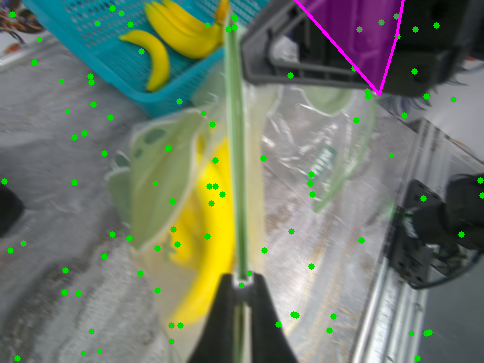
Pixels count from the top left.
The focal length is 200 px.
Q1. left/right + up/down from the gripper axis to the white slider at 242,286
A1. 0.0 inches left, 0.4 inches up

